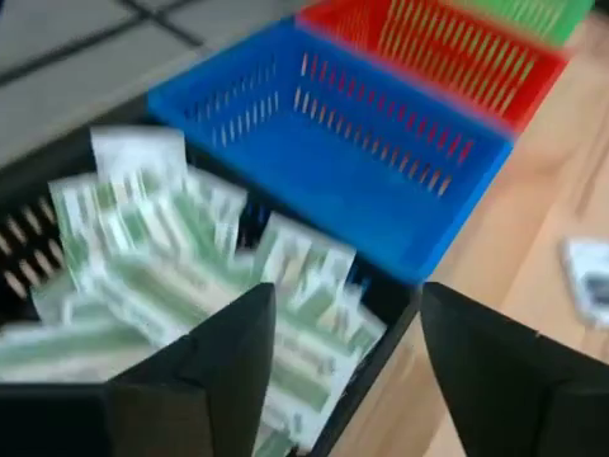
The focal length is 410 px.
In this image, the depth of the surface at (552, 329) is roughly 21 cm.
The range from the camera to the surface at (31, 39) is 171 cm.
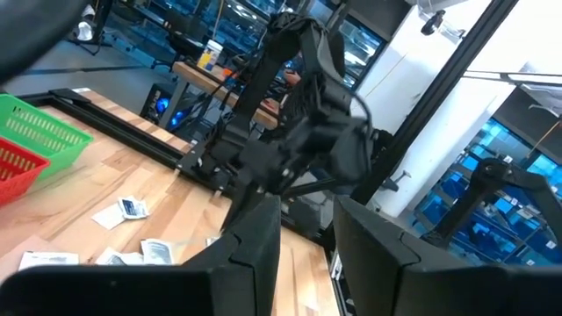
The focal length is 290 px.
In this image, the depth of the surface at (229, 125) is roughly 63 cm.
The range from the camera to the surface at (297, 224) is 73 cm.
